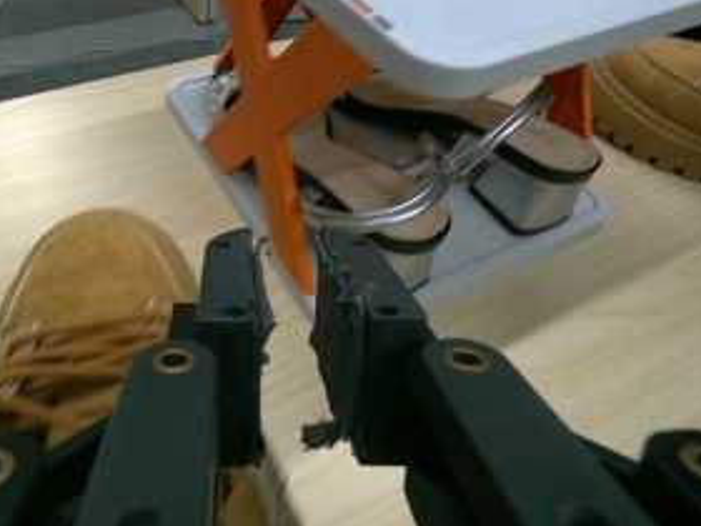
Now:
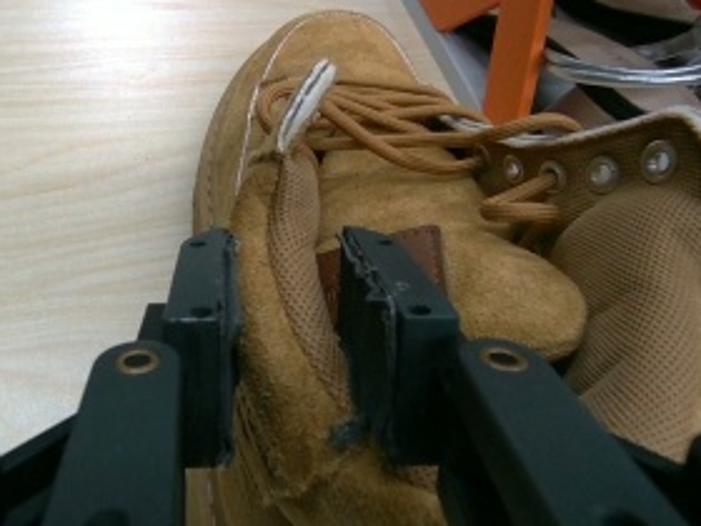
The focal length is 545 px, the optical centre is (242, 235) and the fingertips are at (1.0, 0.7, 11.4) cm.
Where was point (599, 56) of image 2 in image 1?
[354, 184]
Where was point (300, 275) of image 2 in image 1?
out of view
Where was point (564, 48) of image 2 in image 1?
[320, 183]
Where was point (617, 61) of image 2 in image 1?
[369, 187]
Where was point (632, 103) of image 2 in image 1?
[388, 236]
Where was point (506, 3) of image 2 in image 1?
[258, 156]
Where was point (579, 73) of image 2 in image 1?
[326, 224]
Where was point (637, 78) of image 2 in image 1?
[375, 222]
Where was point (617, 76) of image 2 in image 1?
[358, 223]
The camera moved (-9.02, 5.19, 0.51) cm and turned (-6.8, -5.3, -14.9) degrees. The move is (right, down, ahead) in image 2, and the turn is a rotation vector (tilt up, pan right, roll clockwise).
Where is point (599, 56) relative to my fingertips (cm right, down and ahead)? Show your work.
Match in image 1: (354, 184)
Lens distortion: small
Corrected for the turn = (354, 184) rotated by (6.8, 5.3, 14.9) degrees = (428, 155)
Disparity in x = 428 - 599 = -171 px
Pixels from centre = 428 - 242 = 186 px
Depth = (focal length * move right - pixels from centre * move ahead) / disparity = (545 * (-9.02) - 186 * 0.51) / (-171) = (-4915.9 - 94.86) / (-171) = -5010.76 / (-171) = 29.3 cm
Right of the camera ≈ 19.4 cm
Down from the camera ≈ -9.8 cm
From the fingertips = (right, down, depth) - fingertips = (19.4, -9.8, 29.3) - (1.0, 0.7, 11.4) = (18.4, -10.5, 17.9) cm
Would the fingertips close on that exact spot? no
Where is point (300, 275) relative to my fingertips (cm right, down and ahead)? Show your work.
Match in image 1: out of view, so can't triangulate
Depth ≈ 11.6 cm
Right of the camera = (x - centre x) * depth / focal length = (300 - 242) * 11.6 / 545 = 1.2 cm
Down from the camera = (y - centre y) * depth / focal length = (275 - 235) * 11.6 / 545 = 0.9 cm
From the fingertips = (right, down, depth) - fingertips = (1.2, 0.9, 11.6) - (1.0, 0.7, 11.4) = (0.2, 0.2, 0.2) cm
Would the fingertips close on that exact spot? yes
